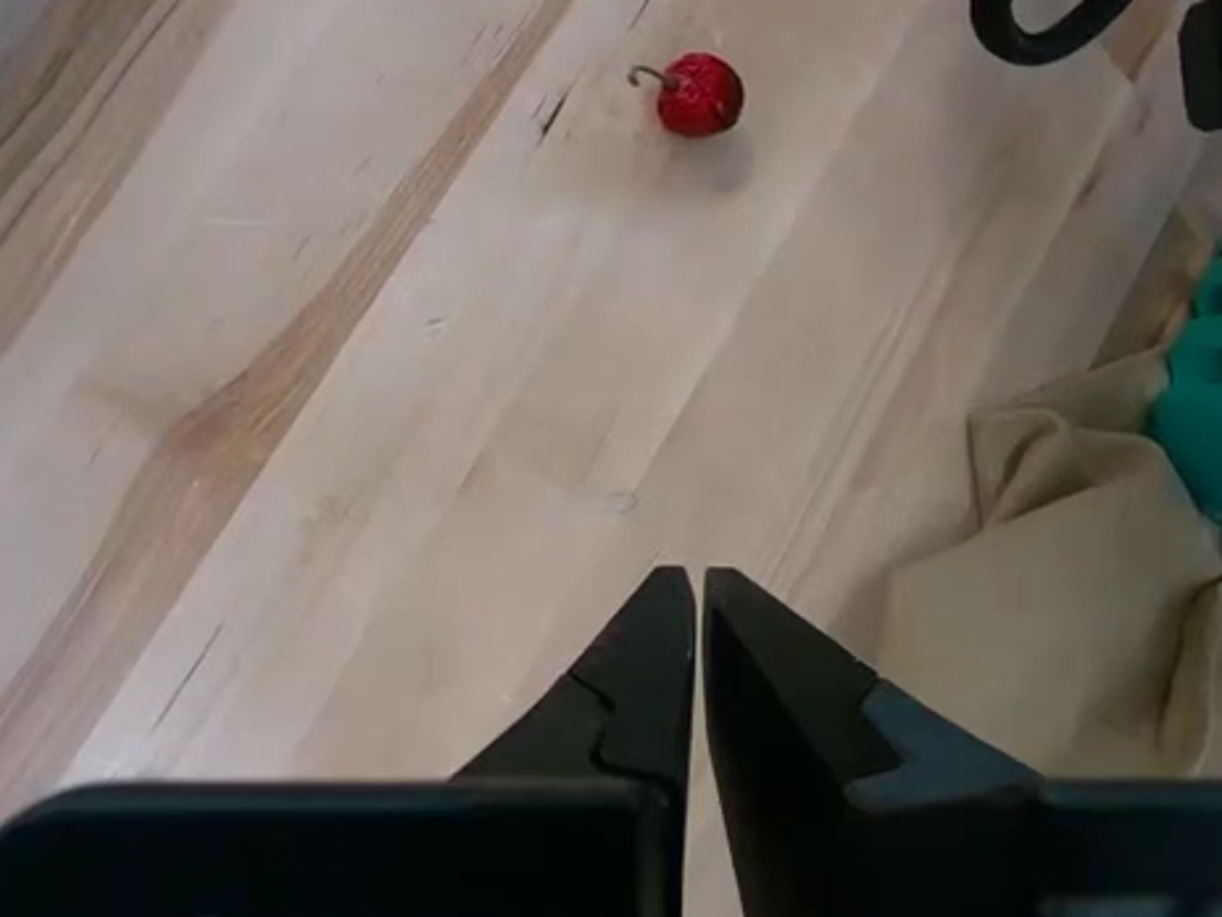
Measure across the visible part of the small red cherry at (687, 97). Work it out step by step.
Real size ≈ 2.3 cm
Opposite edges: (656, 105), (740, 84)
Size in the image = √((740 - 656)² + (105 - 84)²) = 87 px
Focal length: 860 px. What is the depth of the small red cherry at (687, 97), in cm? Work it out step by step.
Depth = focal length × real size / size in the image = 860 × 2.3 / 87 = 22.7 cm
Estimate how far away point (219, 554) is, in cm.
20.2
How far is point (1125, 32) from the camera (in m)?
0.30
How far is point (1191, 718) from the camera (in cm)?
30.6
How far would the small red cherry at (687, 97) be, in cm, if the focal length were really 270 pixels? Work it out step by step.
Depth = focal length × real size / size in the image = 270 × 2.3 / 87 = 7.1 cm
